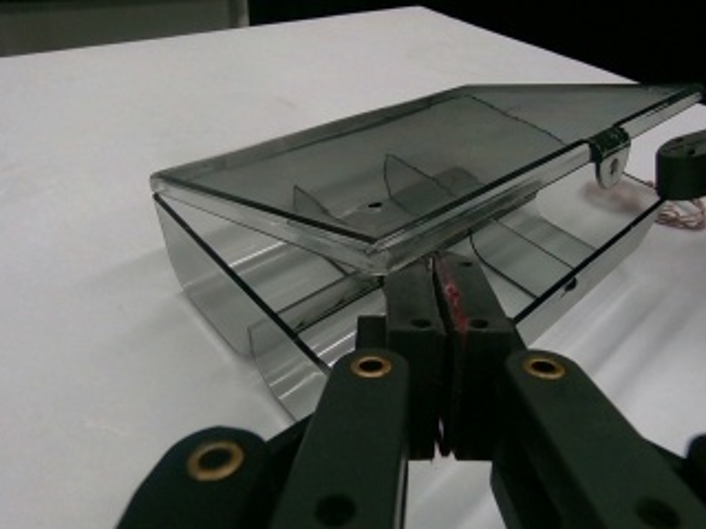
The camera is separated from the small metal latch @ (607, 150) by 6.7 inches.
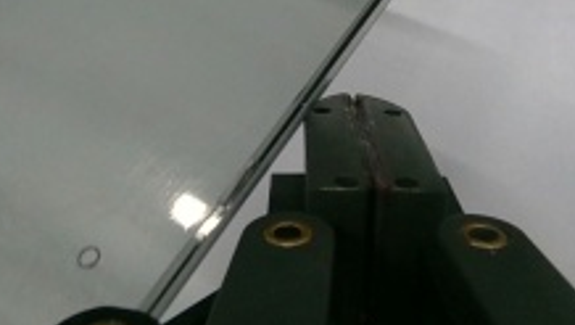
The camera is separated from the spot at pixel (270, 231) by 2.8 inches.
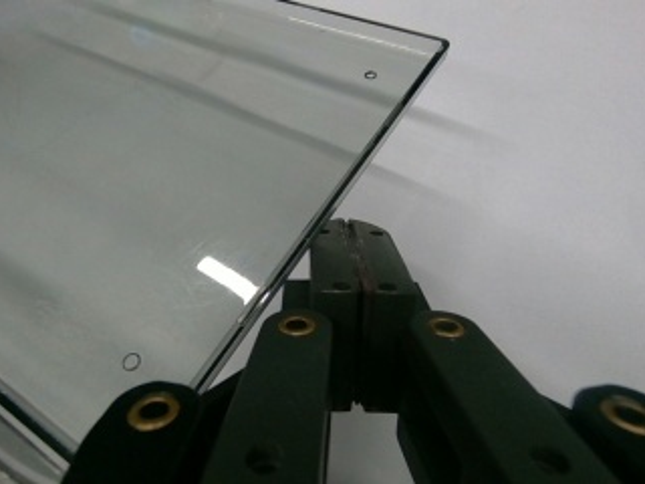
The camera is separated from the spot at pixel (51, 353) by 3.8 inches.
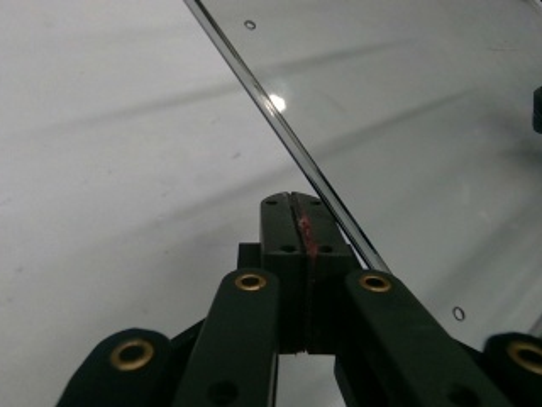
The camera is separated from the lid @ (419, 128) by 8.1 inches.
